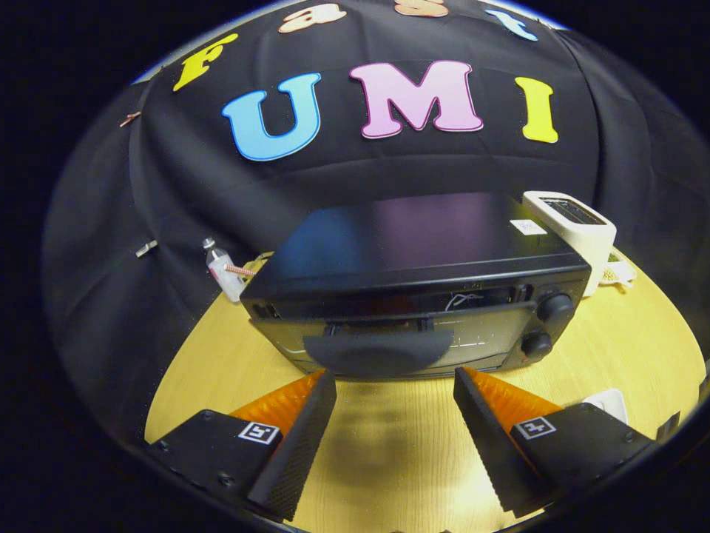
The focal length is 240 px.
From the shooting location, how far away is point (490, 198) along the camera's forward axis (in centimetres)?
28.1

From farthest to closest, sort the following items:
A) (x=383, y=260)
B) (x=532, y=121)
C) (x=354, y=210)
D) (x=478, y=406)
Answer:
(x=532, y=121)
(x=354, y=210)
(x=383, y=260)
(x=478, y=406)

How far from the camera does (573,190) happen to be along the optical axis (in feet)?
1.864

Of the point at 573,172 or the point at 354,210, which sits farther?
the point at 573,172

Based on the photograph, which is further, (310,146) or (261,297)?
(310,146)

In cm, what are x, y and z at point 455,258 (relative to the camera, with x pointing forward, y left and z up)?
(17.7, -7.8, 0.7)

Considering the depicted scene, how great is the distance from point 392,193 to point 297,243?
473 mm

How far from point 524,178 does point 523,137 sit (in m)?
0.162

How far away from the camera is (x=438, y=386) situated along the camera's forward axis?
0.842 ft

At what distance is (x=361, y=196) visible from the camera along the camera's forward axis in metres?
0.675

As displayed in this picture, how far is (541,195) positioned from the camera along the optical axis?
1.150ft

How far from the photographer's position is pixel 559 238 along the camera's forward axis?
6.62 inches

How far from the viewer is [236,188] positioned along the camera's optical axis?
2.135 feet

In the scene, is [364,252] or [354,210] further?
[354,210]

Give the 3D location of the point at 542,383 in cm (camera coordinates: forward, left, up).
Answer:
(20.3, -23.2, -17.2)

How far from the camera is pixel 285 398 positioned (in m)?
0.105

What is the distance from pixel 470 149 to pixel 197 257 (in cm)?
96.5

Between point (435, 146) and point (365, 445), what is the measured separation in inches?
29.60

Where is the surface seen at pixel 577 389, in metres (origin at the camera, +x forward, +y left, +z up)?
(0.168, -0.278, -0.182)

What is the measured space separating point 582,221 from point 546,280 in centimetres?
25.8

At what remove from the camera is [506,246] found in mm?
174

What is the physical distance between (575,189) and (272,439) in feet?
3.433

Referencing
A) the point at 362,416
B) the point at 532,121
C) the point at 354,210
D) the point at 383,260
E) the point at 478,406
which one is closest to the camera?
the point at 478,406
